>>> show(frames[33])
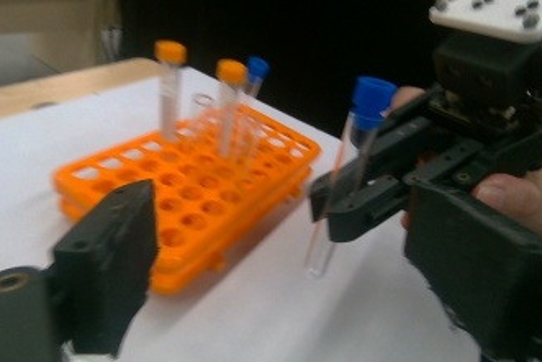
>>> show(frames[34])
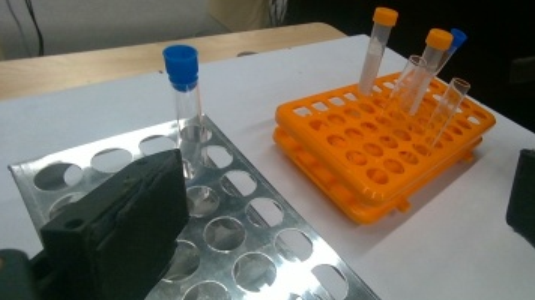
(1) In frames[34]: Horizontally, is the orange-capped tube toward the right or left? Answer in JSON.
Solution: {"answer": "right"}
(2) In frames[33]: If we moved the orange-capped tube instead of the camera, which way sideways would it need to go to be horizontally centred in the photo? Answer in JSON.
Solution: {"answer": "right"}
